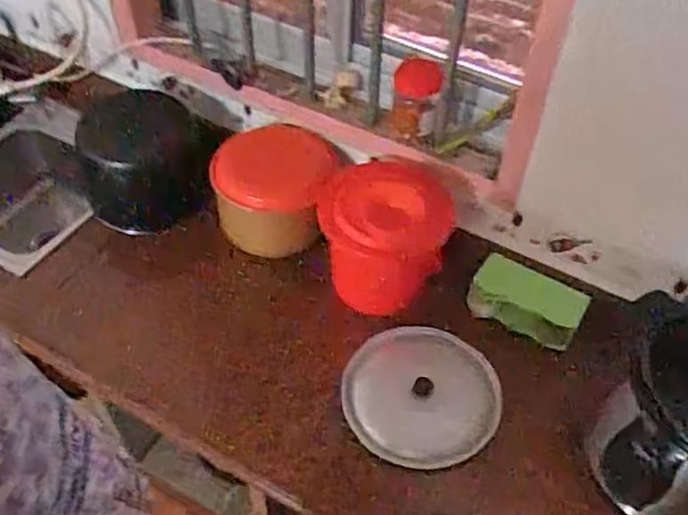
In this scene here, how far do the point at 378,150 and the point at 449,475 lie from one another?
0.575 meters

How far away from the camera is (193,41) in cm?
131.0

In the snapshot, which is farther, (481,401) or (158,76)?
(158,76)

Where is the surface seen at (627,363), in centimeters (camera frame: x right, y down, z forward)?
(48.1, 18.0, 115.1)

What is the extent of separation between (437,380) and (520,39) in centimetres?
86.2

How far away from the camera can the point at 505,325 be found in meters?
1.258

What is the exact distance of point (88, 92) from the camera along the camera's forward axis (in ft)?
4.670

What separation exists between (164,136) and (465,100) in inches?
24.13

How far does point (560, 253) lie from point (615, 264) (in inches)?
3.83

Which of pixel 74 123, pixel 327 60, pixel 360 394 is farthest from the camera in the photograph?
pixel 74 123

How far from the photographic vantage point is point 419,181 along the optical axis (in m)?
1.221

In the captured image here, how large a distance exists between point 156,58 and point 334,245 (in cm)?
49.6

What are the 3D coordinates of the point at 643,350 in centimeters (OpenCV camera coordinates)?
(49.5, 15.5, 112.1)

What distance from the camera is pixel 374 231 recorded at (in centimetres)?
120.5

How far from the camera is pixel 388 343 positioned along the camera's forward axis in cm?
119.2

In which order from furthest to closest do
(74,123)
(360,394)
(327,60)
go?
1. (74,123)
2. (327,60)
3. (360,394)

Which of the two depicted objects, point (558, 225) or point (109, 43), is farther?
point (109, 43)

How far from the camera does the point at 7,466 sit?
0.266 metres

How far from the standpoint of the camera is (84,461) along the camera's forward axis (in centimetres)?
32.6

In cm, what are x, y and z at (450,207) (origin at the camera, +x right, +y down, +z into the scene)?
(19.3, -9.0, 124.4)

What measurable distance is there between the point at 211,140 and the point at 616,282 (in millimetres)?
816

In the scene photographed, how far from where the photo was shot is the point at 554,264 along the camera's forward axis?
1.247 meters

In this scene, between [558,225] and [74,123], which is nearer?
[558,225]
